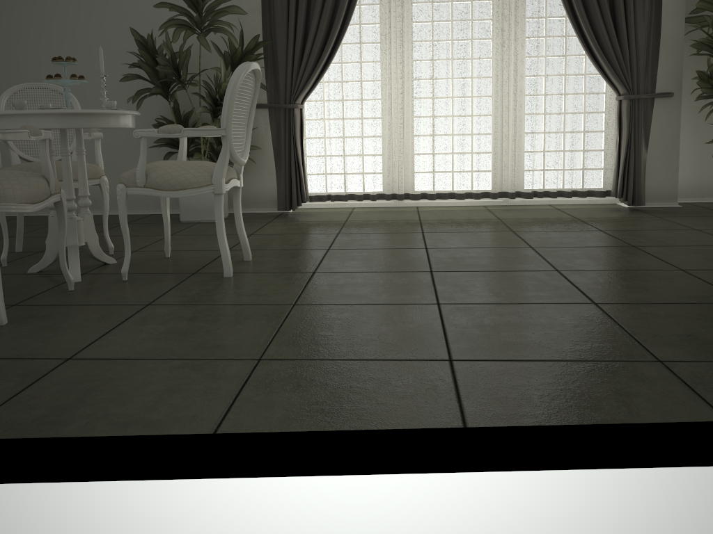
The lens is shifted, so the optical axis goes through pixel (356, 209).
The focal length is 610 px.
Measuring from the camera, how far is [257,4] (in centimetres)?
535

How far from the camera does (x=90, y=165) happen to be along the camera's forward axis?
3.61 m

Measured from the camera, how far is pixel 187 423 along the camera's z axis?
4.90 ft

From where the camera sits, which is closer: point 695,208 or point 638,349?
point 638,349

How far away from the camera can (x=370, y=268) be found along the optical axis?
3.16 m

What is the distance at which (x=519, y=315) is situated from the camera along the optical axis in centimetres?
230

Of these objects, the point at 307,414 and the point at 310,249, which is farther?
the point at 310,249

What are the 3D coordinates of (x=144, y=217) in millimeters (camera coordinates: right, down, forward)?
(-1868, 73, 5416)

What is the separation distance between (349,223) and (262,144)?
4.23ft

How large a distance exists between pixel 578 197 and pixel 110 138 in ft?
14.1

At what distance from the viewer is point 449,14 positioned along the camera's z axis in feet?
17.0

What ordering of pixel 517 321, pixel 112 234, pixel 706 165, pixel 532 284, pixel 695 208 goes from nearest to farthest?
pixel 517 321 < pixel 532 284 < pixel 112 234 < pixel 695 208 < pixel 706 165

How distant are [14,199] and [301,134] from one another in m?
3.09

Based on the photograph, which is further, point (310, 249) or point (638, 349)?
point (310, 249)

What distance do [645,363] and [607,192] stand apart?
3811mm

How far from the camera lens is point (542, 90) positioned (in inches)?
207

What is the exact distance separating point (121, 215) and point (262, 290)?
807 mm

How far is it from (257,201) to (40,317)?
126 inches

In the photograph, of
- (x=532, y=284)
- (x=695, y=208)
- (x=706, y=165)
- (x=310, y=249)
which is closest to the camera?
(x=532, y=284)

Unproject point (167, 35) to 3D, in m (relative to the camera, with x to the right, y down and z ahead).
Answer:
(-1.41, -1.29, 4.58)

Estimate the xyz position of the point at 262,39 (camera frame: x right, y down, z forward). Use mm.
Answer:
(-827, -1483, 5387)

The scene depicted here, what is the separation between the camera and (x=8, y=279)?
3101mm

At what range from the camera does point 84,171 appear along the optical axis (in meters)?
3.24
